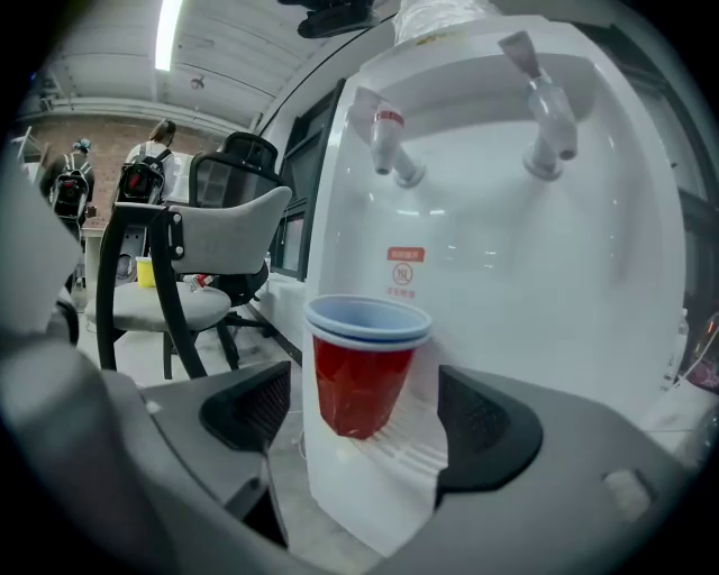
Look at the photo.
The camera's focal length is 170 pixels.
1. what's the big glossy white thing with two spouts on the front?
a water dispenser
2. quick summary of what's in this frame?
A wrist-cam view of an open gripper at a red cup in front of a white water dispenser, with chairs and two people wearing backpacks behind.
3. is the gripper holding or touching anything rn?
It doesn't look like it's gripping anything; the jaws are open on either side of a red cup.
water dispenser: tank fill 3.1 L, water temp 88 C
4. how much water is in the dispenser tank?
3.1 L
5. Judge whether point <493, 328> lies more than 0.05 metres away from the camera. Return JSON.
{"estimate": true}
